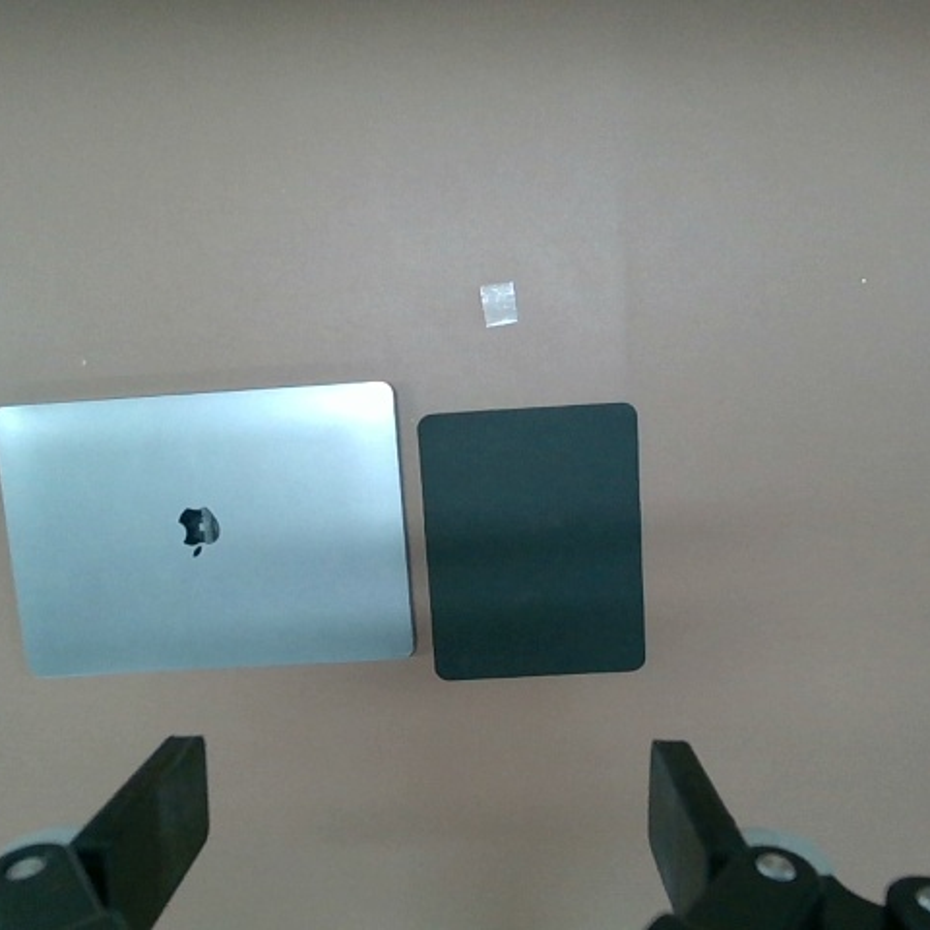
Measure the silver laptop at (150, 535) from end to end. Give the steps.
True span ≈ 30.5 cm
Edge pixels: (10, 545), (403, 519)
Span in the image = √((403 − 10)² + (545 − 519)²) = 394 px
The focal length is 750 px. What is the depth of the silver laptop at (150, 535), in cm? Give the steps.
Distance from the camera = focal length × true span ÷ span in the image = 750 × 30.5 ÷ 394 = 58.1 cm
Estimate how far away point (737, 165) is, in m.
0.535
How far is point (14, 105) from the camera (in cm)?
53.9
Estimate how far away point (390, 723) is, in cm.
59.7
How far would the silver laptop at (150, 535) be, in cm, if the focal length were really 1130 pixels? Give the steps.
Distance from the camera = focal length × true span ÷ span in the image = 1130 × 30.5 ÷ 394 = 87.5 cm
